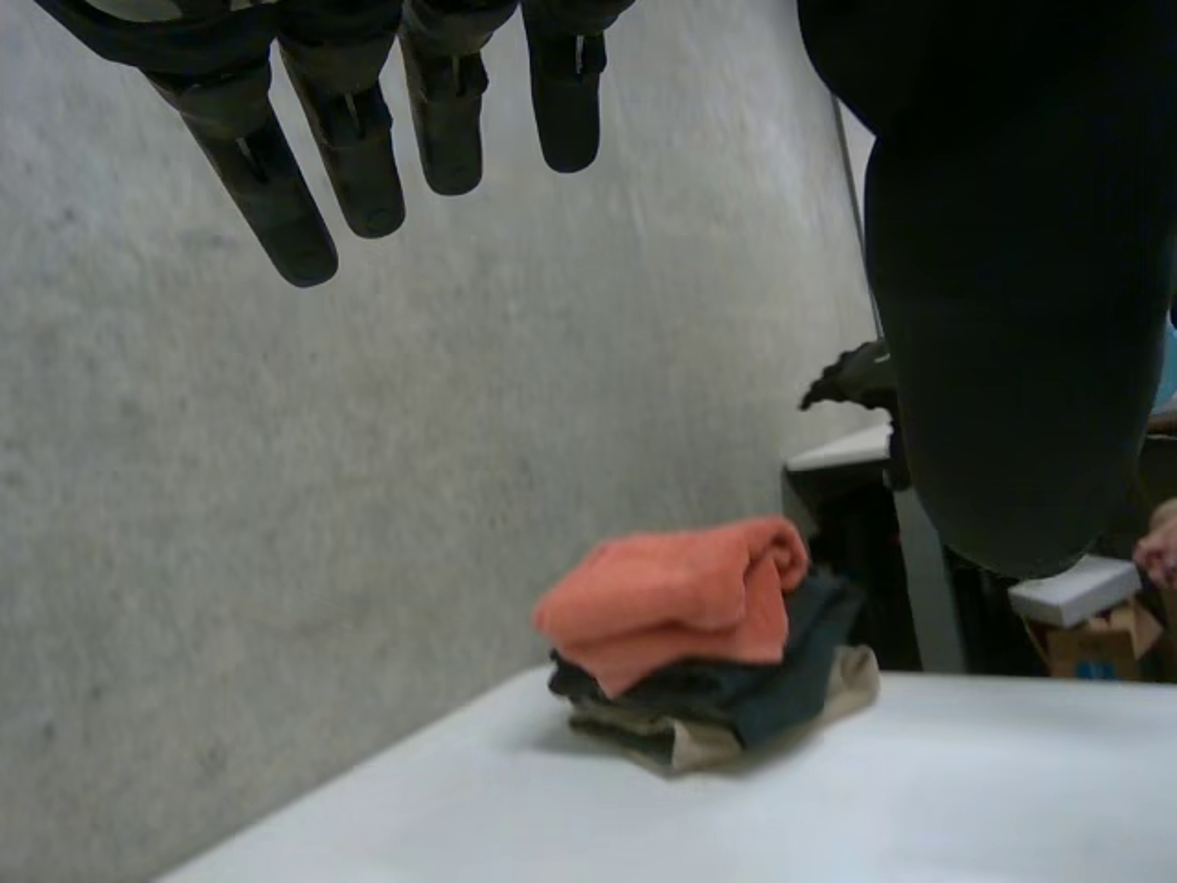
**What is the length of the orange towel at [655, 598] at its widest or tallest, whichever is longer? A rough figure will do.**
Around 9 inches, longest side.

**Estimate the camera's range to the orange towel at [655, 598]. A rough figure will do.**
Looks like 23 inches.

